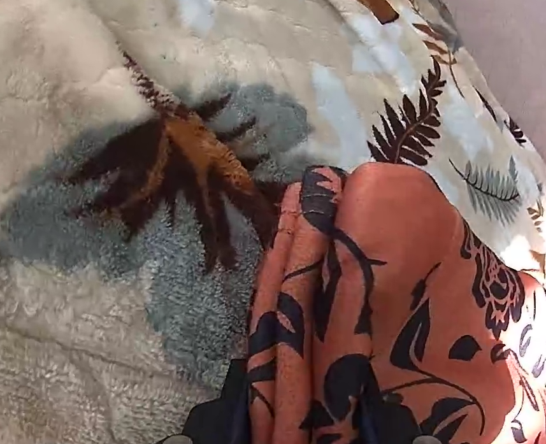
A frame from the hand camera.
Q1. Work out how far the spot at x=3, y=222 is from the camera's viewpoint. Report lengths in metres. Answer in JSON.
A1. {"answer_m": 0.078}

Q2. What is the distance between the camera and the spot at x=84, y=184 (metres)? Answer in JSON.
A2. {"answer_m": 0.096}

Q3. Now find how far the spot at x=93, y=249 is from the spot at x=181, y=88. Report lengths in metres. Answer in JSON.
A3. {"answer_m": 0.068}

Q4. Report the depth value at the spot at x=181, y=88. Report lengths in metres. Answer in JSON.
A4. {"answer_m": 0.132}

